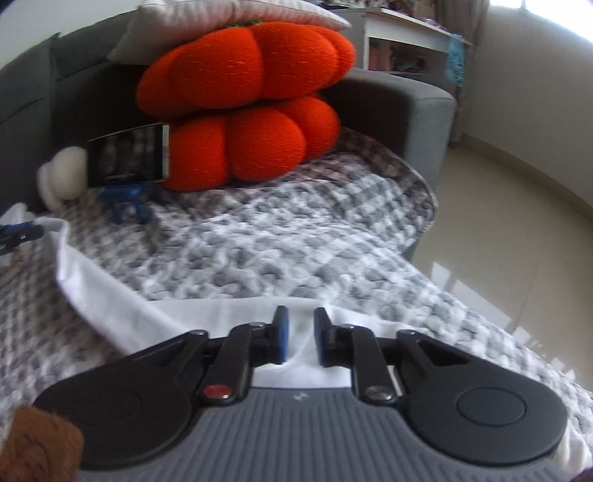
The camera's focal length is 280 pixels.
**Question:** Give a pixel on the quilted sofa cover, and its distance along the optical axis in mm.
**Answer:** (297, 230), 305 mm

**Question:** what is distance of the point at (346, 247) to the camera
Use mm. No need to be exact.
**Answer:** approximately 274 mm

